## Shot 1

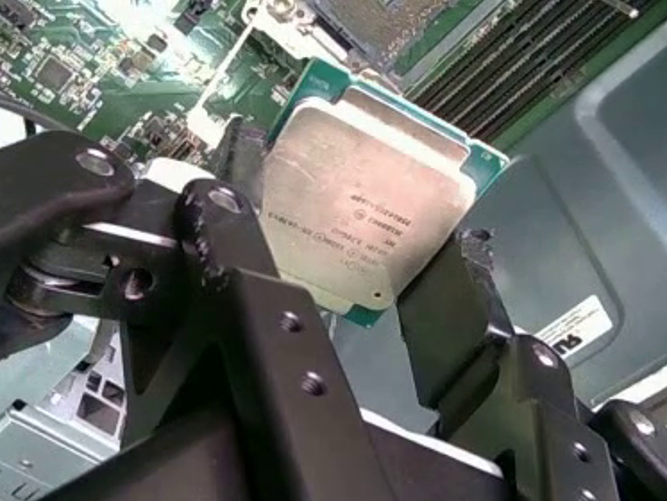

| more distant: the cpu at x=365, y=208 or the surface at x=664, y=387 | the surface at x=664, y=387 |
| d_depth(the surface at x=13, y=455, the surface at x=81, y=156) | 19.1 cm |
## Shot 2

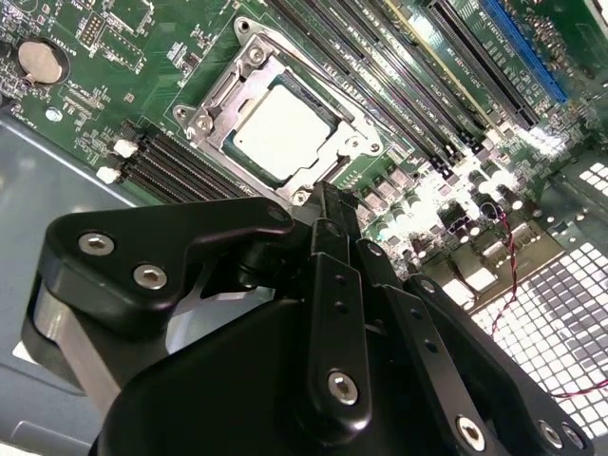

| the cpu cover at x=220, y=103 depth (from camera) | 19.5 cm |
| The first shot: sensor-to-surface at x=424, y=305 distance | 15.1 cm |
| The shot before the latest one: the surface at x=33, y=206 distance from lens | 9.0 cm |
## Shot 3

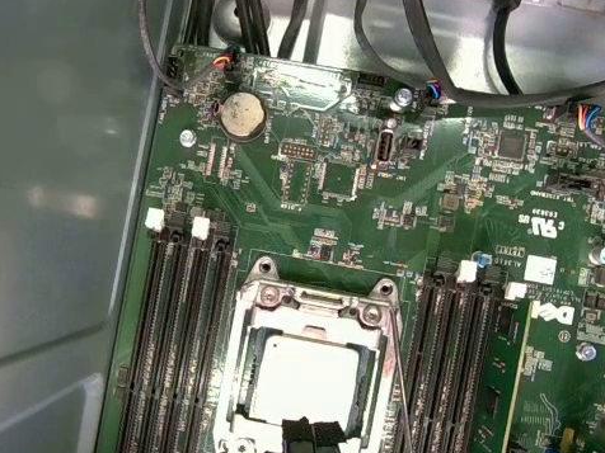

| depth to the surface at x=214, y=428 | 22.5 cm |
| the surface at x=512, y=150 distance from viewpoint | 23.2 cm |
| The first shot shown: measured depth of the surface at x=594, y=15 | 27.7 cm |
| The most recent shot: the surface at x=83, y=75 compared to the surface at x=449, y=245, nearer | the surface at x=83, y=75 |
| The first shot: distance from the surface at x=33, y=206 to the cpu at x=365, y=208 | 7.5 cm |
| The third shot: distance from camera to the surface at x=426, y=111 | 23.3 cm |
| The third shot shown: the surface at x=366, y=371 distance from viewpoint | 22.3 cm |
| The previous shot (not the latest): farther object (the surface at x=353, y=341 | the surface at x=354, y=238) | the surface at x=354, y=238 |
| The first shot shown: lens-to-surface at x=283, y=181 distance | 14.6 cm |
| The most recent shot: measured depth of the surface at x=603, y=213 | 23.0 cm |
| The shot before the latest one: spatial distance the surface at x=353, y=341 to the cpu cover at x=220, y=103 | 15.7 cm |
